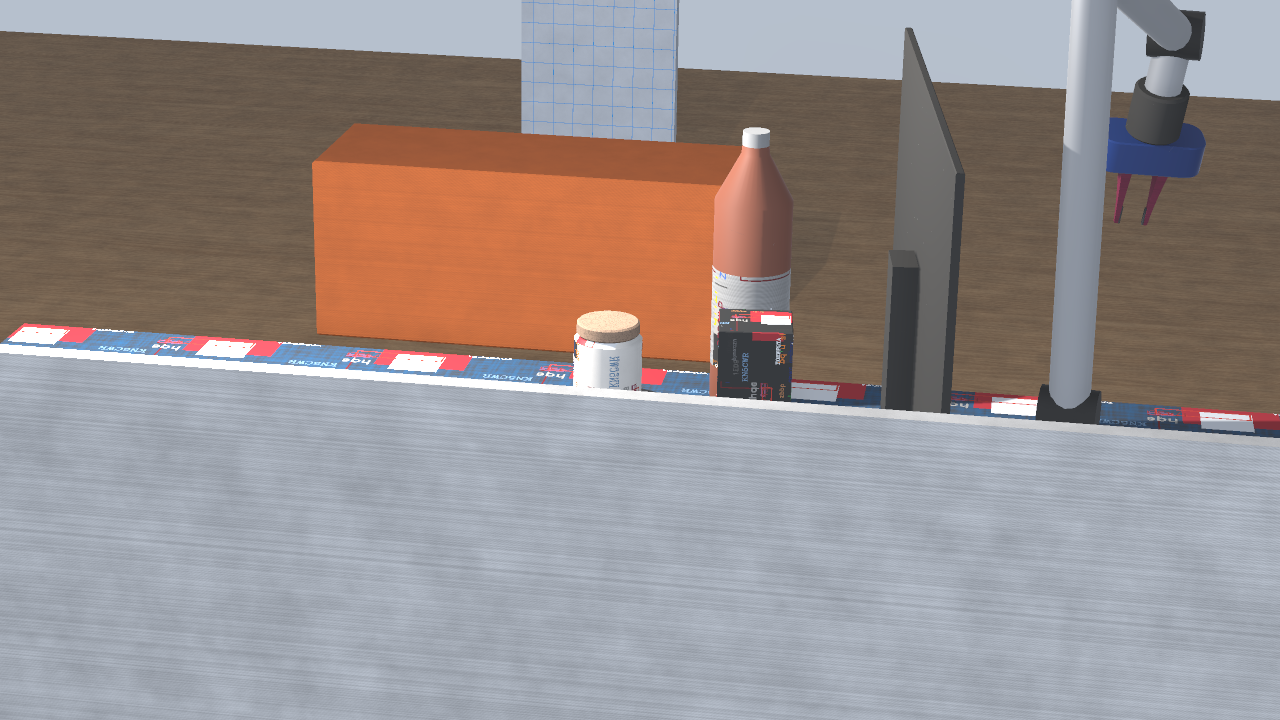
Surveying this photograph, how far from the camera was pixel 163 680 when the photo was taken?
2222 mm

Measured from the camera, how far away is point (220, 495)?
215.1cm

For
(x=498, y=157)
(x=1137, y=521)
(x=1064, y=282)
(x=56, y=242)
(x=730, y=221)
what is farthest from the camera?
(x=56, y=242)

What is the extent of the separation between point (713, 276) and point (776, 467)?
2.591 feet

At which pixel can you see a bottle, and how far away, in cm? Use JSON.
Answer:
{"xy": [750, 238], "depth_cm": 277.7}

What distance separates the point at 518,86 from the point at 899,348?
4552 millimetres

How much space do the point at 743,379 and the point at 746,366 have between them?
0.046 feet

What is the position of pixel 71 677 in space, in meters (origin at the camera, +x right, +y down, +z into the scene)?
(-0.505, 0.282, 2.237)

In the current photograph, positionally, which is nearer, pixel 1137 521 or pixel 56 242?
pixel 1137 521

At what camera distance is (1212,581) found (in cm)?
203.2

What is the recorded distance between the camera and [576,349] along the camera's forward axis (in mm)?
2700

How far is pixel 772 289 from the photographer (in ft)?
9.194

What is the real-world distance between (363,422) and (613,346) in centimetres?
61.1

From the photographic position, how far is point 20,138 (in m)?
6.311

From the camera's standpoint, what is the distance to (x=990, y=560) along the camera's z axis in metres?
2.057

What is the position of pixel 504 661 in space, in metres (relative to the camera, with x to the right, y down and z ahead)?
(-0.116, 0.259, 2.161)

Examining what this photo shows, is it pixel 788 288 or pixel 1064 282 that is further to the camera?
pixel 788 288

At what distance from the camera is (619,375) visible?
2.689 metres
